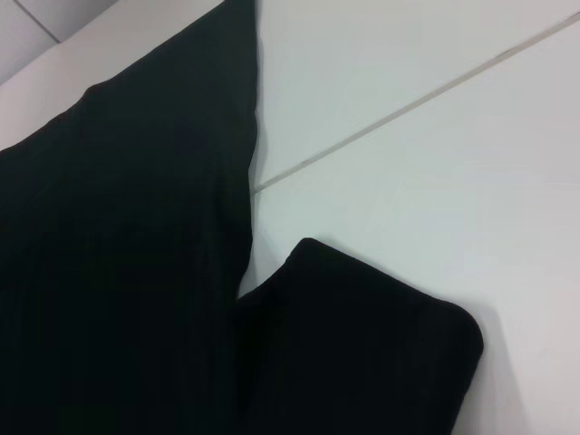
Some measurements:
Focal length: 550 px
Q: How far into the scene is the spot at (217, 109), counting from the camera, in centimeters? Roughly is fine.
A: 46 centimeters.
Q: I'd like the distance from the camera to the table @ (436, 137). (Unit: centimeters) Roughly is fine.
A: 31 centimeters.
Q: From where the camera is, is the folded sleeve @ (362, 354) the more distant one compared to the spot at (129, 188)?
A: No.
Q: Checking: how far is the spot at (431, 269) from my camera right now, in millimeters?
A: 262 millimeters.
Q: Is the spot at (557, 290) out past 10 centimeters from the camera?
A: Yes.
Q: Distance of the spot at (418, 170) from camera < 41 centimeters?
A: Yes.
